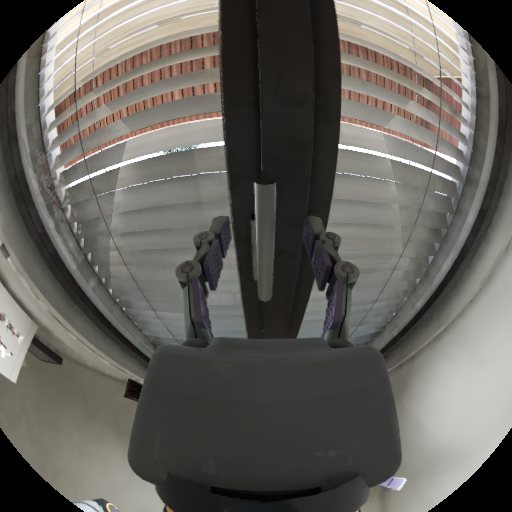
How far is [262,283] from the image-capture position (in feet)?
0.62

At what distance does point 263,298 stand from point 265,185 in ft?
0.41

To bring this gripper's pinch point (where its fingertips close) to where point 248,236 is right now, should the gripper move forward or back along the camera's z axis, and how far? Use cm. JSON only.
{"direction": "forward", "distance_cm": 10.6}

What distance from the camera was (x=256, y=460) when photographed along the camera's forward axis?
2.3cm

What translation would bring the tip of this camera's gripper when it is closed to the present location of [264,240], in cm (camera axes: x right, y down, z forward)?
(-0.1, 0.1, 1.5)

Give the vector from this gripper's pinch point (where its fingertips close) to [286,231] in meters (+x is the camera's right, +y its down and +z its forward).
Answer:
(0.029, -0.016, 0.087)

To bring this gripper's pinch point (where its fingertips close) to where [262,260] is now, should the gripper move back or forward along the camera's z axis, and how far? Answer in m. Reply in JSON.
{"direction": "forward", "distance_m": 0.029}

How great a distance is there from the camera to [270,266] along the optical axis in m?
0.17

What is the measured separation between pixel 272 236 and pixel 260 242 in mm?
11

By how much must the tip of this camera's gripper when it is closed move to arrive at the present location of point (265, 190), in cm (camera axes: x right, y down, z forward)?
(-0.2, -3.3, -1.3)

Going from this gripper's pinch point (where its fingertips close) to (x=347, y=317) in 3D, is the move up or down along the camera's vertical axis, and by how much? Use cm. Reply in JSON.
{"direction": "down", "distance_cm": 4.2}

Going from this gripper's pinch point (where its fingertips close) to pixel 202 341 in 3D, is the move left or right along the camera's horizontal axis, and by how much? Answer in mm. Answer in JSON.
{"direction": "left", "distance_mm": 29}

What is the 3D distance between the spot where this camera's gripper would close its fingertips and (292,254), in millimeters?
117

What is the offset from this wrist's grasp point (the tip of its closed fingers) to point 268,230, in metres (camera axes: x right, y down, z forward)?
(0.002, -0.007, 0.009)

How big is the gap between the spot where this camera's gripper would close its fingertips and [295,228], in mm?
95

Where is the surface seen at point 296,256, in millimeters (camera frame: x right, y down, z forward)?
(56, 1, 251)

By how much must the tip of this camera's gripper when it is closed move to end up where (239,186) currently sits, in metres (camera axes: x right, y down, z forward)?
(-0.027, -0.066, 0.063)

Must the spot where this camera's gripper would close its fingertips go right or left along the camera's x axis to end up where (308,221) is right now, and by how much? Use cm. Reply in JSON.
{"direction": "right", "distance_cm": 3.1}

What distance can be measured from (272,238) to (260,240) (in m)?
0.01

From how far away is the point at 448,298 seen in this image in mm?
414
